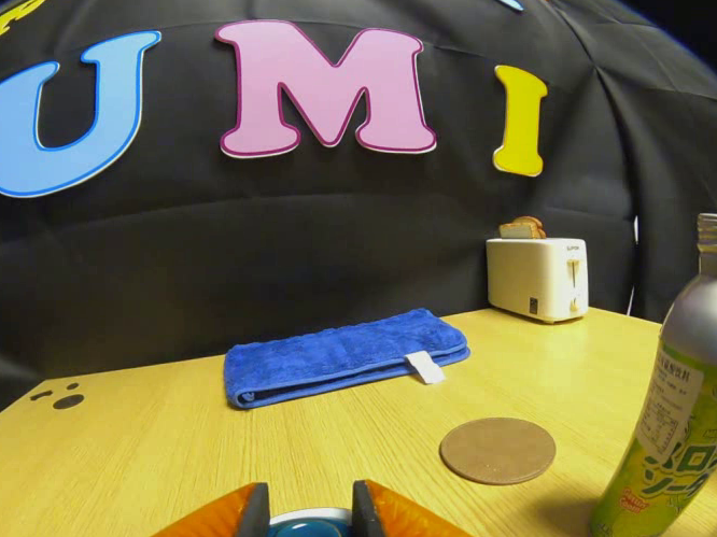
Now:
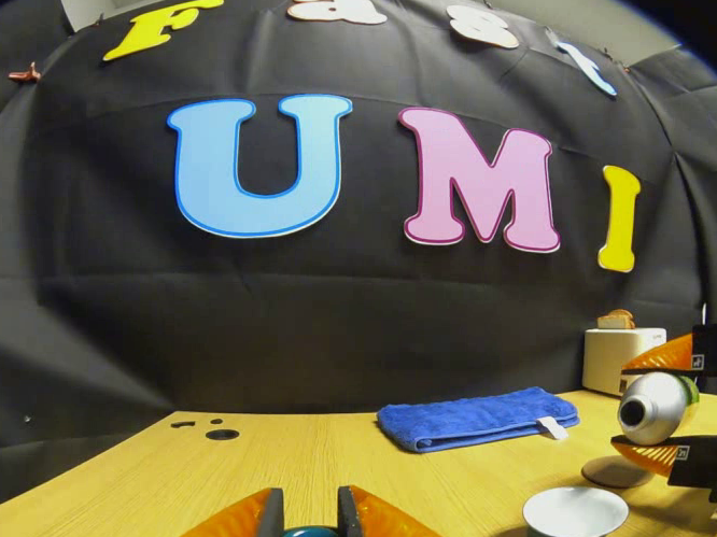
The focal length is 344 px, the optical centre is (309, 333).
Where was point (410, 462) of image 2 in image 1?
[235, 423]
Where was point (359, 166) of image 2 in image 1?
[168, 94]
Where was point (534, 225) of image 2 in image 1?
[398, 124]
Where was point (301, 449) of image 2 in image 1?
[127, 412]
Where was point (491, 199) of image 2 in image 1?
[335, 100]
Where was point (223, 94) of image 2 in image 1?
[33, 62]
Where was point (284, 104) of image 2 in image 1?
[87, 54]
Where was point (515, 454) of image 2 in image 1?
[364, 407]
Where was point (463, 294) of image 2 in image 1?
[307, 210]
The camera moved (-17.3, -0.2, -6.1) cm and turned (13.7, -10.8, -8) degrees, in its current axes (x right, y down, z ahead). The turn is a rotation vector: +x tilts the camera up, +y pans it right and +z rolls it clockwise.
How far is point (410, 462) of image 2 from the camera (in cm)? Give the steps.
Same point in image 1: (235, 423)
Lens distortion: too large to triangulate
Depth: about 40.0 cm
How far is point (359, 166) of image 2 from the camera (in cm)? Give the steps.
Same point in image 1: (168, 94)
Lens distortion: too large to triangulate
Depth: about 53.7 cm
